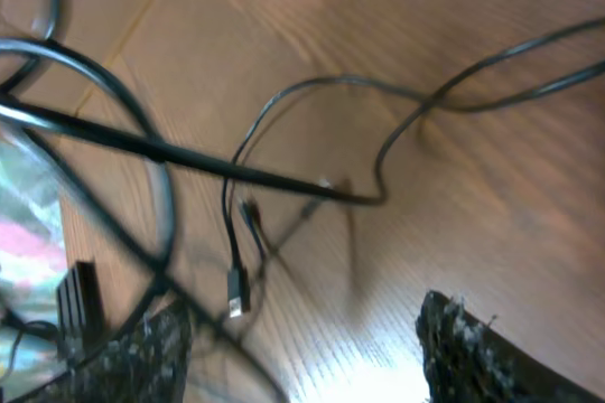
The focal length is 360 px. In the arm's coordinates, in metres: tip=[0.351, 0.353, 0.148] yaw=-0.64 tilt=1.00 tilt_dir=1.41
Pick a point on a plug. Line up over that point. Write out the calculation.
Plug: at (238, 278)
Going straight down, the gripper lands at: (450, 347)
Offset right in the image: about -0.171 m
Offset up in the image: about 0.059 m
Image right, in the arm's axes = (cos(yaw), sin(yaw)) = (cos(-0.64), sin(-0.64)) = (0.802, -0.597)
Image up, in the arm's axes = (-sin(yaw), cos(yaw)) = (0.597, 0.802)
Move = offset right * image right + offset up * image up = -0.171 * (0.802, -0.597) + 0.059 * (0.597, 0.802) = (-0.102, 0.149) m
Goal = tip + move = (0.351, 0.353) + (-0.102, 0.149) = (0.249, 0.502) m
Distance to move = sqrt((-0.102)^2 + 0.149^2) = 0.181 m
Already lined up (within 0.02 m)? 0.181 >= 0.02, so no
